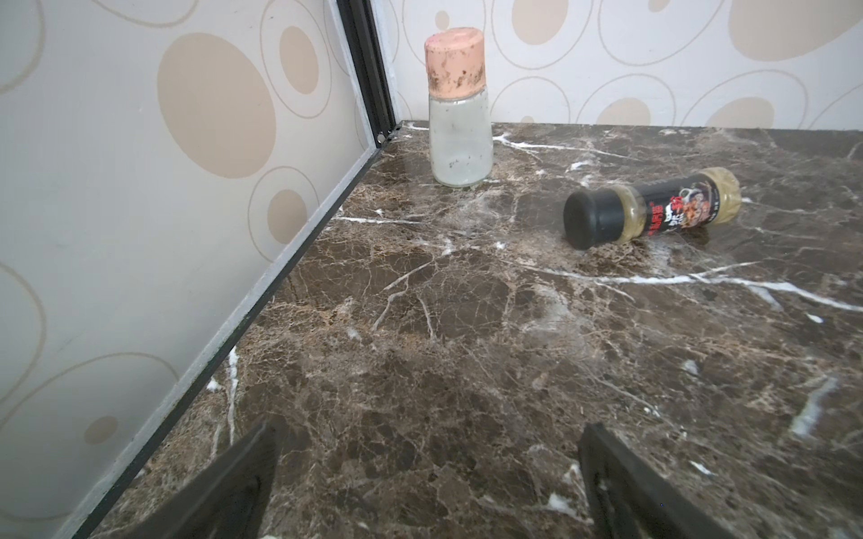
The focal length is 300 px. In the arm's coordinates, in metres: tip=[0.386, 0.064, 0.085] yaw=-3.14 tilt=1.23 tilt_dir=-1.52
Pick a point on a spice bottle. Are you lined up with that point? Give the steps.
Spice bottle: pixel (651, 210)
Where the gripper would land if lowered vertically: (449, 488)
Offset right in the picture: about 0.147 m
Offset up in the picture: about 0.139 m
Picture right, in the arm's axes = (cos(yaw), sin(yaw)) = (cos(-3.14), sin(-3.14)) = (-1.000, -0.002)
Picture up, in the arm's axes = (-sin(yaw), cos(yaw)) = (0.002, -1.000)
Move = offset right * picture right + offset up * picture up = 0.147 * (-1.000, -0.002) + 0.139 * (0.002, -1.000) = (-0.147, -0.139) m
Target = tip + move = (0.386, 0.064) + (-0.147, -0.139) = (0.239, -0.075) m
Length of the move = sqrt((-0.147)^2 + (-0.139)^2) = 0.202 m
Lined up (within 0.02 m)? 0.202 >= 0.02, so no
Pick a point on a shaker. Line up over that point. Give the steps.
Shaker: pixel (460, 112)
Where the gripper would land if lowered vertically: (449, 488)
Offset right in the picture: about 0.028 m
Offset up in the picture: about 0.238 m
Picture right, in the arm's axes = (cos(yaw), sin(yaw)) = (cos(-3.14), sin(-3.14)) = (-1.000, -0.002)
Picture up, in the arm's axes = (-sin(yaw), cos(yaw)) = (0.002, -1.000)
Move = offset right * picture right + offset up * picture up = 0.028 * (-1.000, -0.002) + 0.238 * (0.002, -1.000) = (-0.028, -0.238) m
Target = tip + move = (0.386, 0.064) + (-0.028, -0.238) = (0.358, -0.174) m
Length of the move = sqrt((-0.028)^2 + (-0.238)^2) = 0.240 m
Lined up to begin with (within 0.02 m)? 0.240 >= 0.02, so no
